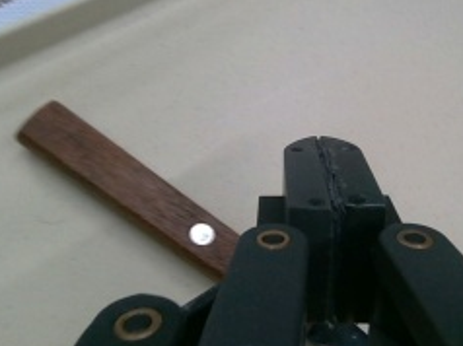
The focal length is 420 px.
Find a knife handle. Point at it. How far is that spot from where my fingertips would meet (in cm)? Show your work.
Where the fingertips would meet: pixel (311, 174), depth ≈ 11.2 cm
Knife handle: pixel (55, 133), depth ≈ 12.3 cm
Ahead = object depth − fingertip depth = 12.3 − 11.2 = 1.1 cm
Right of the fingertips ≈ -7.4 cm
Down from the fingertips ≈ -1.2 cm
Distance = √(ahead² + right² + down²) = √(1.1² + (-7.4)² + (-1.2)²) = 7.6 cm
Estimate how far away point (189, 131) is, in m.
0.140
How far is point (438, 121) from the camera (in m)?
0.164
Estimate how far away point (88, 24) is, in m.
0.145
